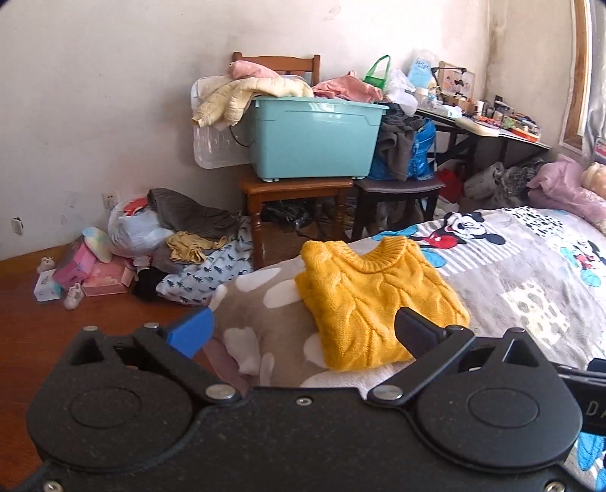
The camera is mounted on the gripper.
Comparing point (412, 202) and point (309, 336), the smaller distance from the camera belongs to point (309, 336).
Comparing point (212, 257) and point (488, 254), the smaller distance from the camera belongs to point (488, 254).
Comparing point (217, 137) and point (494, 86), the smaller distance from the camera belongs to point (217, 137).
